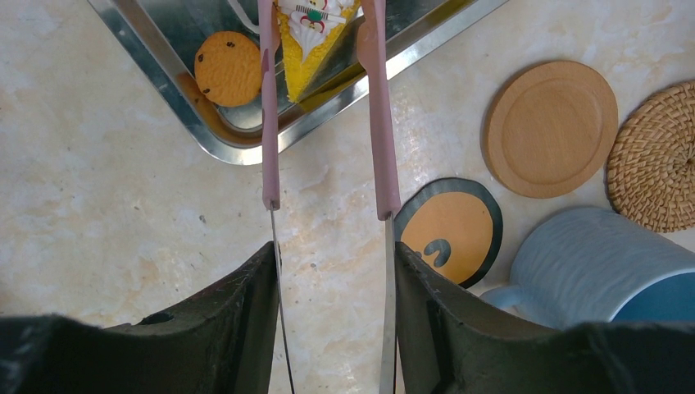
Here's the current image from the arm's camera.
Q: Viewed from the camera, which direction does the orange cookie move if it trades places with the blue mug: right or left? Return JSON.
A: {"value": "right"}
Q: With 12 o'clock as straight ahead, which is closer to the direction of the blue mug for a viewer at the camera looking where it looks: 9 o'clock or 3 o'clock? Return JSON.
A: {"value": "3 o'clock"}
